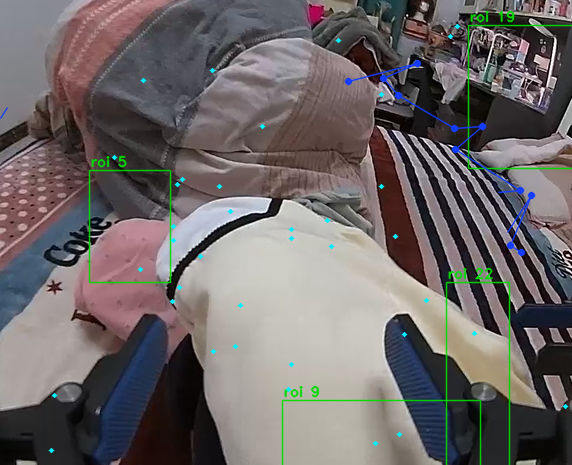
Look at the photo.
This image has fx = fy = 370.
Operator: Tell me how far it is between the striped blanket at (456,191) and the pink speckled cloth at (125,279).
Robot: 953 mm
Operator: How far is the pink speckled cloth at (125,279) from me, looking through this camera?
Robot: 371 mm
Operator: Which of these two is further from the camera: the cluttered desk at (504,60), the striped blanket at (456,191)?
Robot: the cluttered desk
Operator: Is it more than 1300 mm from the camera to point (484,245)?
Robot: no
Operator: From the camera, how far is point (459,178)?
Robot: 1089 mm
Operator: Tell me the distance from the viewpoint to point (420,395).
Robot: 87 mm
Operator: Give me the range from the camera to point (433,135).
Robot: 2258 mm
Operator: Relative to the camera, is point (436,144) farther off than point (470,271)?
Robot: yes
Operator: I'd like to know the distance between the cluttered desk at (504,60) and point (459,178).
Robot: 1477 mm
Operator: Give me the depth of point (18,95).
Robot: 1752 mm
